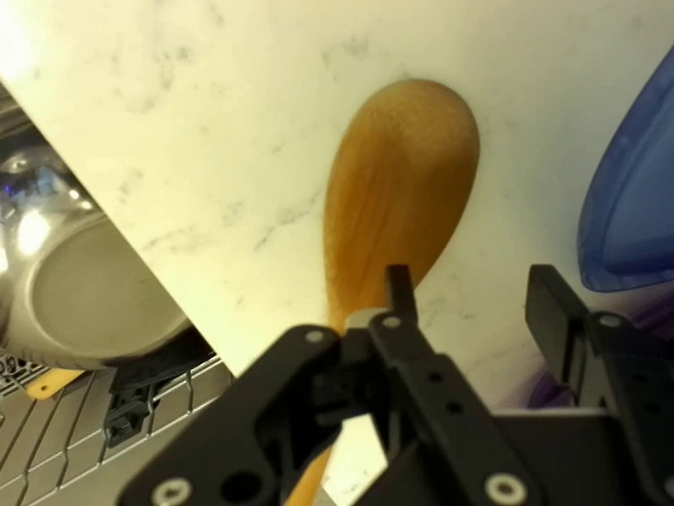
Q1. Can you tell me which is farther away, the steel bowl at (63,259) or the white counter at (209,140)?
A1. The steel bowl.

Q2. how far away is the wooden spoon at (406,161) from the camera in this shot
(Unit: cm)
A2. 19.8 cm.

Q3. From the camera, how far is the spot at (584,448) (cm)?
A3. 8.5 cm.

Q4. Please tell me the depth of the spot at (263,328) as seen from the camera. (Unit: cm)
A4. 22.2 cm.

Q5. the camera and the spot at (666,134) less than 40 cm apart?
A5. Yes.

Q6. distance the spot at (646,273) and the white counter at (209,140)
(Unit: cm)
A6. 21.5 cm.

